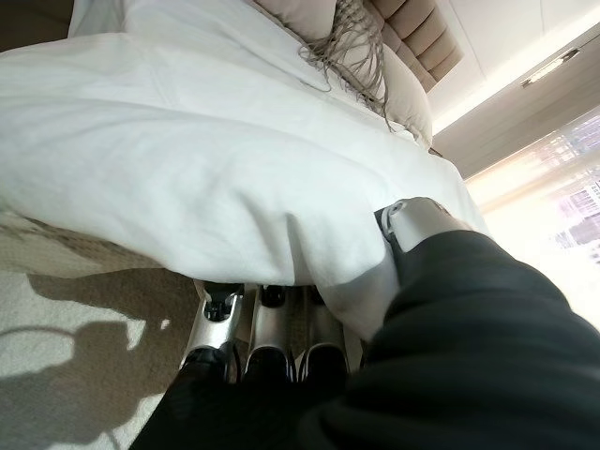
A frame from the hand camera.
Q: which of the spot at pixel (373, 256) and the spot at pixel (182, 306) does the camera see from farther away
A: the spot at pixel (182, 306)
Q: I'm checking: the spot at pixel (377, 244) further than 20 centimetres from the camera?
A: no
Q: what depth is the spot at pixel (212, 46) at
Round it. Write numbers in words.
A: fifty-seven centimetres
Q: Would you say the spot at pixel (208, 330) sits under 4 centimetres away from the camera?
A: no
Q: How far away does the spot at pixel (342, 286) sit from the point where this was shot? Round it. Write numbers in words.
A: eight centimetres
